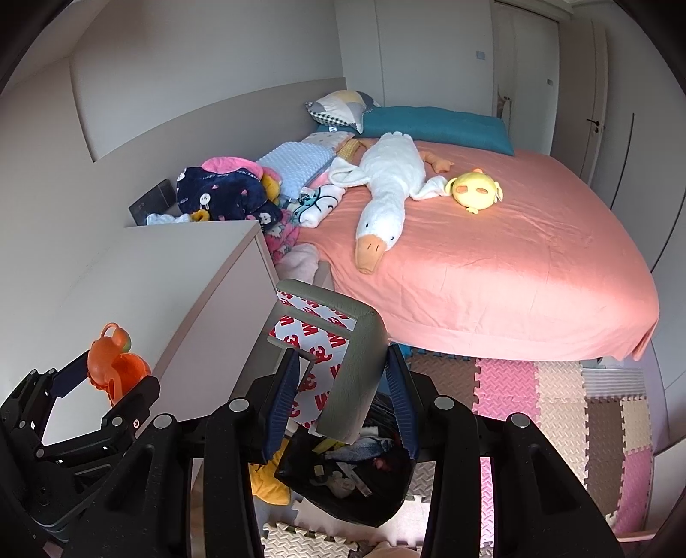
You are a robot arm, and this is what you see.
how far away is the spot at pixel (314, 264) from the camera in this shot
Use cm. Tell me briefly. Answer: Somewhere near 76.1 centimetres.
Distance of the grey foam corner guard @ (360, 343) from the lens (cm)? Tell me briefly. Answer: Its depth is about 10.2 centimetres.
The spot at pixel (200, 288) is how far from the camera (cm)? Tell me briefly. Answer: Somewhere near 31.3 centimetres.
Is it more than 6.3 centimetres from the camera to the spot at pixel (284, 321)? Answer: yes
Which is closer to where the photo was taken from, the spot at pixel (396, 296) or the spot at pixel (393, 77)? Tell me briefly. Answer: The closer one is the spot at pixel (396, 296).
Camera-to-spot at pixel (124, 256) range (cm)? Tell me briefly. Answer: 41.7 centimetres from the camera.
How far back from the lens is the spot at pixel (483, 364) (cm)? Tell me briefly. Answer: About 93.5 centimetres.
